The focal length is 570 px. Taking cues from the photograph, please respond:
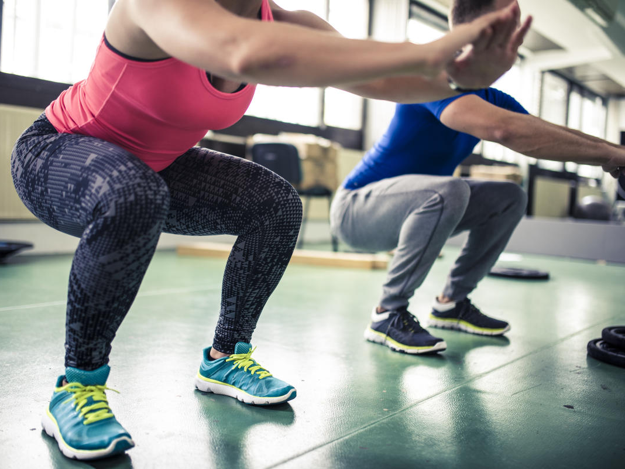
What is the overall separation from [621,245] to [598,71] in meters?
7.72

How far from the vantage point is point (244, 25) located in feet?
2.36

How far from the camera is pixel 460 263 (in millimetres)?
1985

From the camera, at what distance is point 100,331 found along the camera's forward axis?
0.94 metres

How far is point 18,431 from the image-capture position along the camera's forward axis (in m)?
0.99

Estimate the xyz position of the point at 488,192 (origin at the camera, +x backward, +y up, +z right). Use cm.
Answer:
(-188, 14, 58)

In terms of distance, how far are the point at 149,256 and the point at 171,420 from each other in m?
0.34

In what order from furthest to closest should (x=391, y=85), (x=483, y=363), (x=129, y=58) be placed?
1. (x=483, y=363)
2. (x=391, y=85)
3. (x=129, y=58)

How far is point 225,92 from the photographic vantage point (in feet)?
3.28

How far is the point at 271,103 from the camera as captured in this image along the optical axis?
5.74m

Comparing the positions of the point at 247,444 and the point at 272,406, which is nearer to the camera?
the point at 247,444

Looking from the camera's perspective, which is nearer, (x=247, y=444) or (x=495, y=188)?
(x=247, y=444)

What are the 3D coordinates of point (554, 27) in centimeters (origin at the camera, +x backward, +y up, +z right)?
(-830, 299, 349)

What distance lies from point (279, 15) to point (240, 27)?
1.49 ft

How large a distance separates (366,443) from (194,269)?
246 cm

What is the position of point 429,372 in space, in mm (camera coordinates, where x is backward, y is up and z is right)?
(-1487, -359, 303)

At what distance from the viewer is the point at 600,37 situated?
8722 millimetres

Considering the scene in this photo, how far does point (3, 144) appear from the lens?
348cm

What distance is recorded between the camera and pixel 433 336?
170 centimetres

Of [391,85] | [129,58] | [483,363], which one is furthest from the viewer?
[483,363]

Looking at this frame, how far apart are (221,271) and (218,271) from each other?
3 centimetres

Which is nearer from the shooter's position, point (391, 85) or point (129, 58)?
point (129, 58)

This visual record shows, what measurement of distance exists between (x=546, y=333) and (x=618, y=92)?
534 inches
